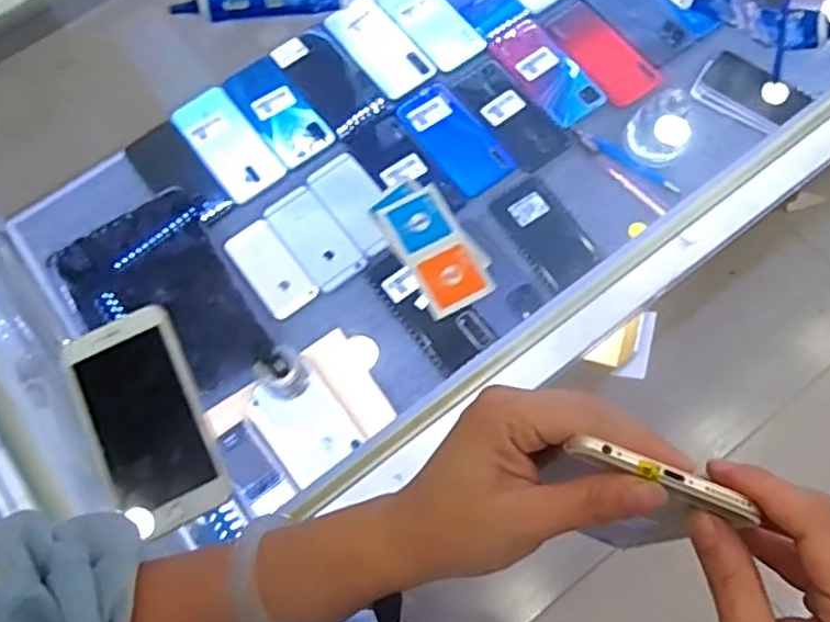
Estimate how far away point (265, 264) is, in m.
0.81
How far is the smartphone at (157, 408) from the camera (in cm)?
48.0
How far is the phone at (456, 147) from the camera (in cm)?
86.6
